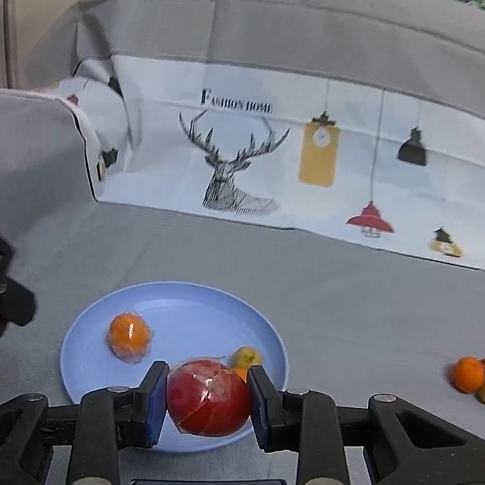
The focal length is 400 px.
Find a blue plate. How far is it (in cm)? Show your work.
Location: (196, 321)
Endpoints: (62, 345), (277, 332)
Size in the image = √((277 - 62)² + (345 - 332)²) = 215 px
Actual size ≈ 19.7 cm
Depth = focal length · actual size / size in the image = 400 · 19.7 / 215 = 36.7 cm
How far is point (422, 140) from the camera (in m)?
0.58
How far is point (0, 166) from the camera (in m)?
0.39
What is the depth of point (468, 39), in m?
0.49
